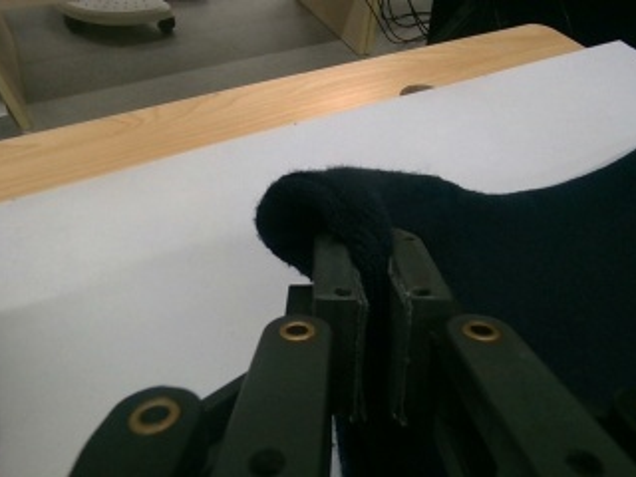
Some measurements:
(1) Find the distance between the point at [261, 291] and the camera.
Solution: 0.8 feet
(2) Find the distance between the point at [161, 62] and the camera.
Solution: 5.0 feet
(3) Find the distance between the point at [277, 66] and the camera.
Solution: 5.1 feet
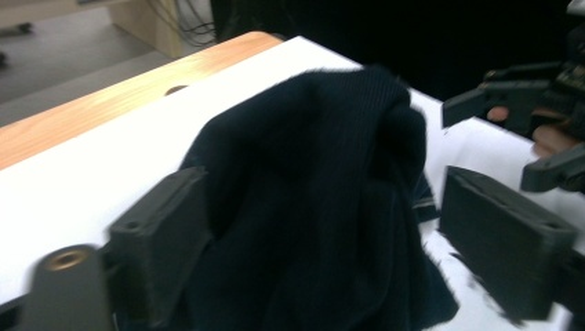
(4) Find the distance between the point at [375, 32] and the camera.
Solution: 3.3 feet
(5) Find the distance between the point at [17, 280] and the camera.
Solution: 0.7 feet
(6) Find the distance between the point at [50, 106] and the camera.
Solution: 4.1 feet
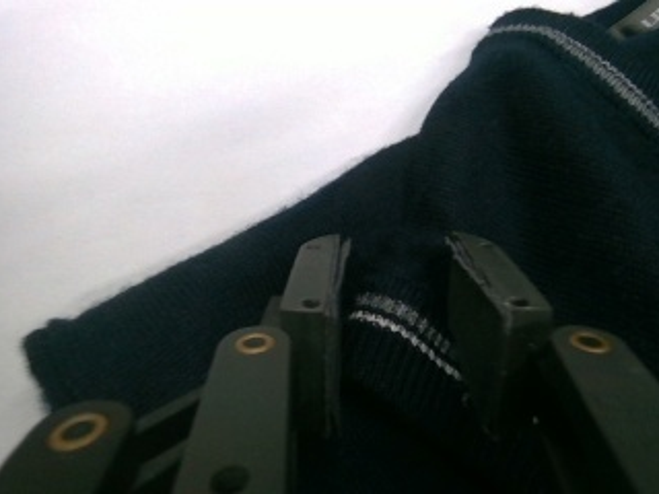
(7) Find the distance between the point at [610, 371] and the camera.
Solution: 0.2 feet
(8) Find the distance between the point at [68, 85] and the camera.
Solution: 0.5 feet
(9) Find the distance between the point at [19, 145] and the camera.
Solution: 0.5 feet
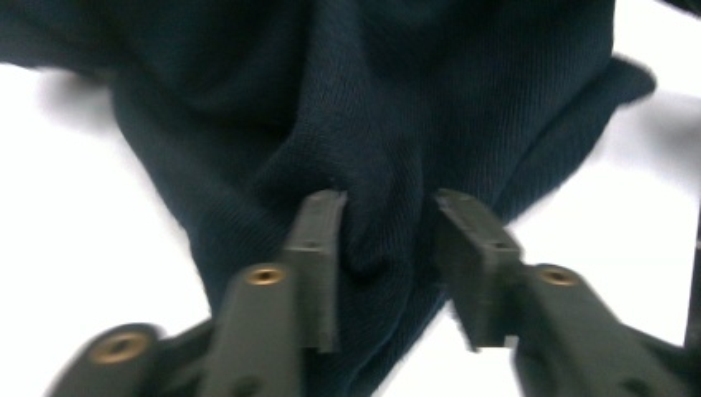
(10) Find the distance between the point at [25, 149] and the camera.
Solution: 0.5 feet
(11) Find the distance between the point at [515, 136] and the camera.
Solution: 0.4 feet
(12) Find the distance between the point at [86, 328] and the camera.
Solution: 0.4 feet
